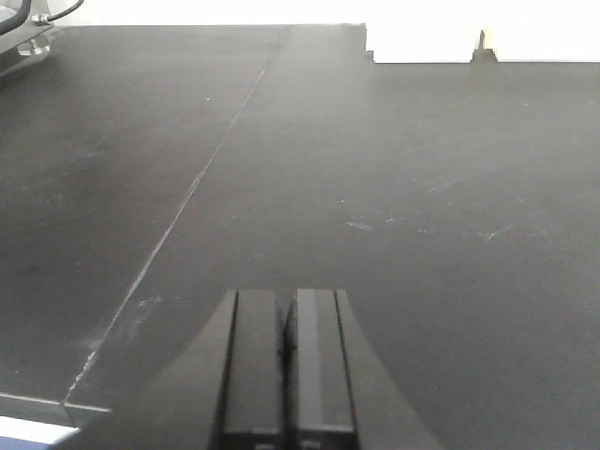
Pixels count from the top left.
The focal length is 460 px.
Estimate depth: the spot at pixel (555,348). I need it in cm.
25.2
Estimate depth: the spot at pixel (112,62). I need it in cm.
72.8
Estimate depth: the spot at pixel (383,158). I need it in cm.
43.0
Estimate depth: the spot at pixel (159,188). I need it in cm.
41.5
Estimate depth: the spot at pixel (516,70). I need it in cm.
57.8
